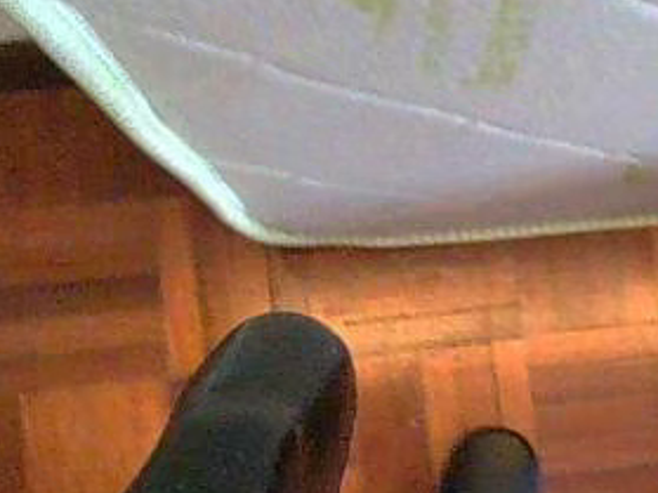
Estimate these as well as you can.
- From the camera's point of view, is the point at (557, 34) more than 200 millimeters away? Yes or no?
= Yes.
- What's the depth of the point at (277, 187) in this frame in millimetres? A rough figure will do. Number only.
= 470
- Depth reading at the point at (119, 241) in millimetres? A rough figure will do. Number only.
= 679
- Which is nearer to us in this shot, the point at (451, 93) or the point at (175, 366)?
= point at (451, 93)
- Give the 3D distance separating the point at (451, 93) and the point at (277, 187). Answer in millimetres. A rough figure will do. Number only.
= 152
- Could you check which is nearer to the camera, the point at (258, 140) or the point at (123, 364)?
= point at (258, 140)
